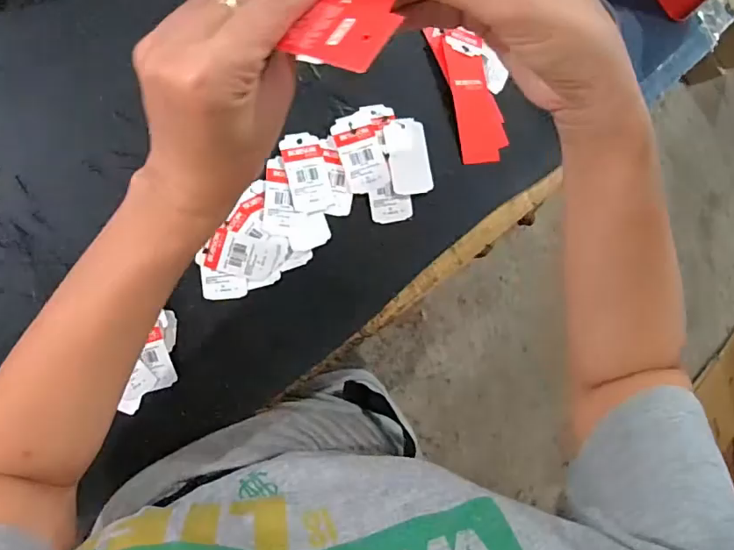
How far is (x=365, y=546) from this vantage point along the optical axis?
0.776 feet

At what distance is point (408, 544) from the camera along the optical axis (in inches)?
9.26

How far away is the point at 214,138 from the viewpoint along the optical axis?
20.4cm

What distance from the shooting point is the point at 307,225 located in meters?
0.391

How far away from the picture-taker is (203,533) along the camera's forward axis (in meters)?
0.234

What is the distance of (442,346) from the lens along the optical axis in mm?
1265

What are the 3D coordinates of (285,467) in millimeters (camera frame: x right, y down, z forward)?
(-45, 113, 300)

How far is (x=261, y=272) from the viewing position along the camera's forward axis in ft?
1.269

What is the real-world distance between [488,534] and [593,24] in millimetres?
228

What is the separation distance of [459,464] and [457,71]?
1108 millimetres

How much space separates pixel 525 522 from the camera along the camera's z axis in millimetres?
232

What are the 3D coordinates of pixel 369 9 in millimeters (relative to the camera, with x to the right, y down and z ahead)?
(5, -107, 201)

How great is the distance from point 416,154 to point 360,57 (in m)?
0.219

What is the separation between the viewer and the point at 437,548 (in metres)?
0.231

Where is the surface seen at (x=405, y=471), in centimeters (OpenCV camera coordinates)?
(2.4, 10.5, 27.9)
